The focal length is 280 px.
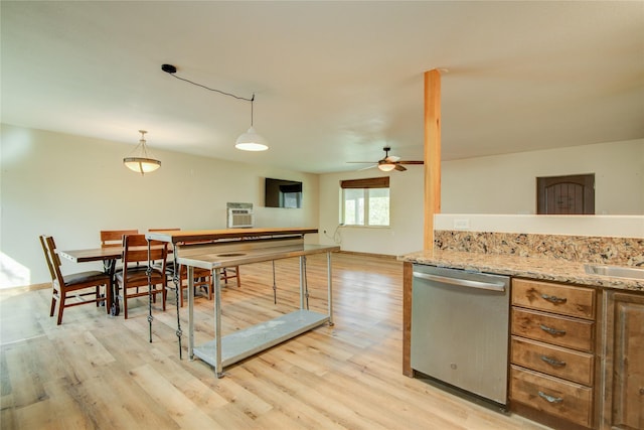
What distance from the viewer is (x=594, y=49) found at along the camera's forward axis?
223 cm

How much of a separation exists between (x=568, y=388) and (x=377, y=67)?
2568 mm

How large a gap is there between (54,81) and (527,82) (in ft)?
15.0

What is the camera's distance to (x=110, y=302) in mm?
3342

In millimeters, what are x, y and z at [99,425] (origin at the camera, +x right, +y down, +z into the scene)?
(-1281, 1208, 1629)

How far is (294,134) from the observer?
4613 millimetres

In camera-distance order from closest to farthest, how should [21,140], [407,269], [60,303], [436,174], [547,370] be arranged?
[547,370] < [407,269] < [436,174] < [60,303] < [21,140]

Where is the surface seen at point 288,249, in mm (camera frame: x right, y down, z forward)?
(-319, 324, 2686)

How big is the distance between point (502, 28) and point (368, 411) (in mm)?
2695

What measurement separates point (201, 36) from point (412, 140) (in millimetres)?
3825

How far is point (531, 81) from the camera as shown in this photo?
2.76 meters

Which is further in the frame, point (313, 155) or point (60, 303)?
point (313, 155)

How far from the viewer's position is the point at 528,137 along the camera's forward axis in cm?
479

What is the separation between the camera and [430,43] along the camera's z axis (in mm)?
2141

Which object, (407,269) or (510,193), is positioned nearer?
(407,269)

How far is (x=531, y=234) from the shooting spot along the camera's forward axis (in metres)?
2.05

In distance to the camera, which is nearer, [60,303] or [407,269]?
[407,269]

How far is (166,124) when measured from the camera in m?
4.04

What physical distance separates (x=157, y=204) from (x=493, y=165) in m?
7.16

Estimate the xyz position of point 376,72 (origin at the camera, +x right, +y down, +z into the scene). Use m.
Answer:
(0.50, -1.30, 2.57)

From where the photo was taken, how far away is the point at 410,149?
5.72 metres

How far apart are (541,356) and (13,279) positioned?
6.46m

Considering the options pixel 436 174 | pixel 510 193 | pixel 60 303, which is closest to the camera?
pixel 436 174
